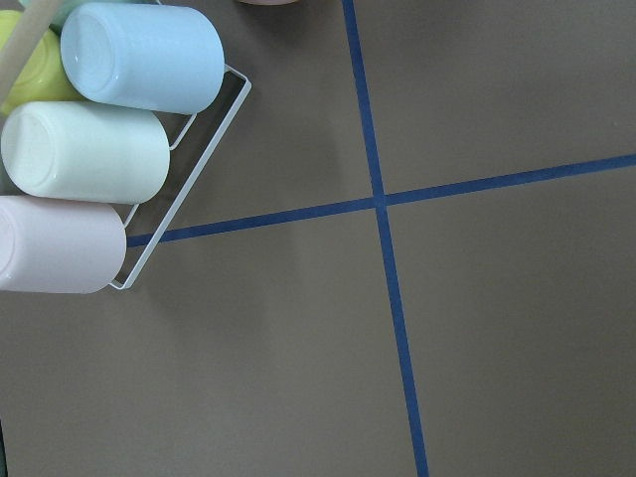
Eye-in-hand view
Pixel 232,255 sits 427 mm from the camera.
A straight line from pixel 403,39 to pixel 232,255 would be 250 mm long.
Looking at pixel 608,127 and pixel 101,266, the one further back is pixel 608,127.
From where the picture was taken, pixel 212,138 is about 427 mm away.
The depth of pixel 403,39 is 413 mm.
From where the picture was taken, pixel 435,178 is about 409 mm away.
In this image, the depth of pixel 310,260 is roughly 420 mm.
